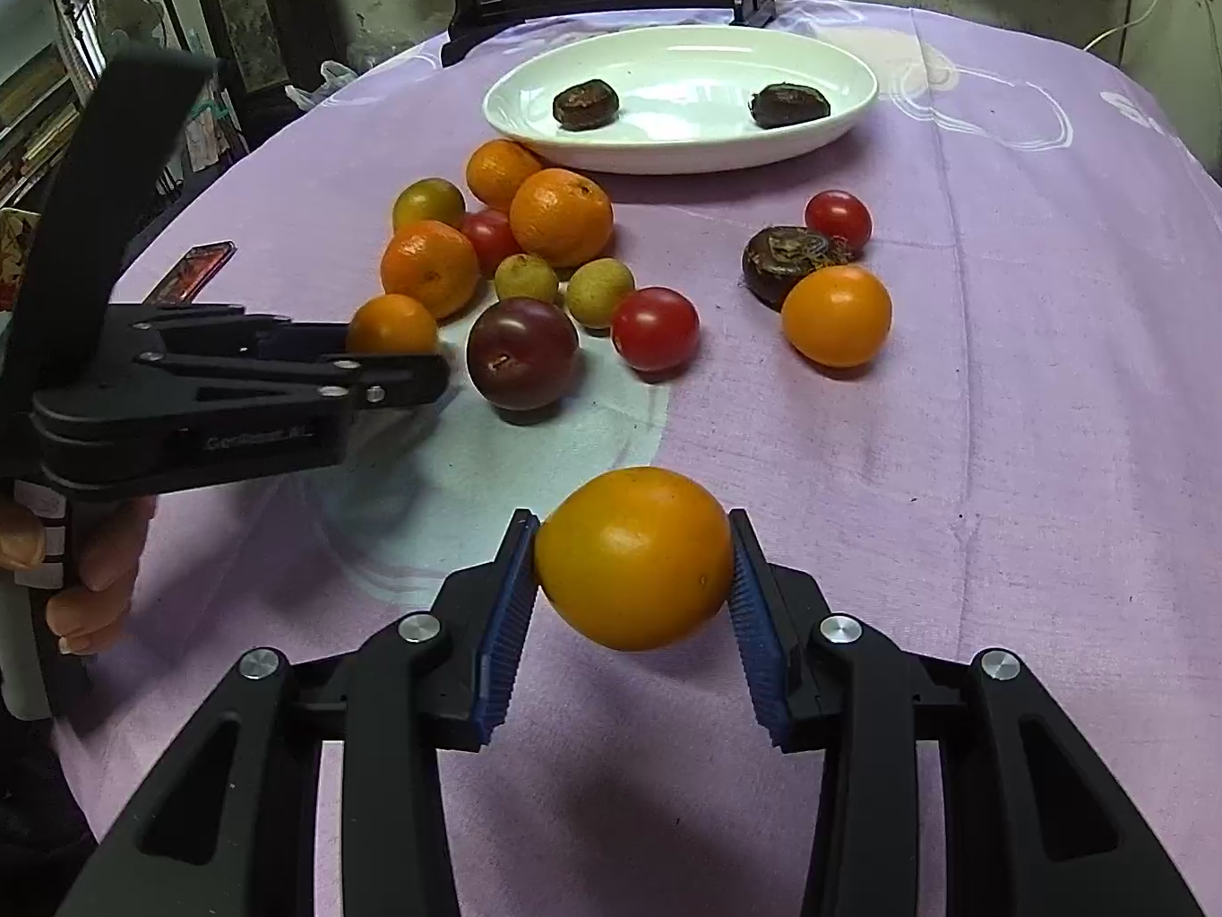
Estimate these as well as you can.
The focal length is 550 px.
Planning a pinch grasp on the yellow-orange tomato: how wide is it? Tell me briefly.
I'd estimate 1.5 in.
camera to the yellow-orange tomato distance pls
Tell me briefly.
Looks like 3.6 in.
